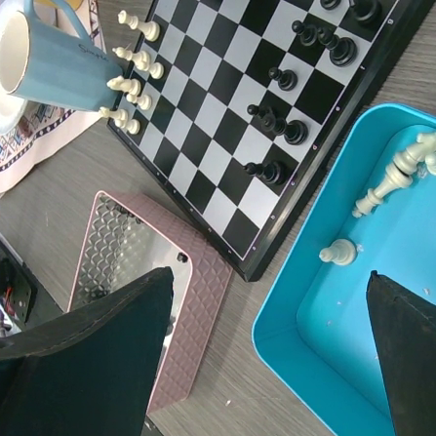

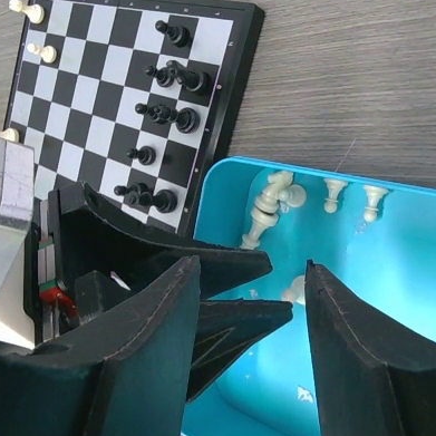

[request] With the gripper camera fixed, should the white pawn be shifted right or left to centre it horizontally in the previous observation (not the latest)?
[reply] left
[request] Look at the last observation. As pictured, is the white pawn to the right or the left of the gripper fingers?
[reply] left
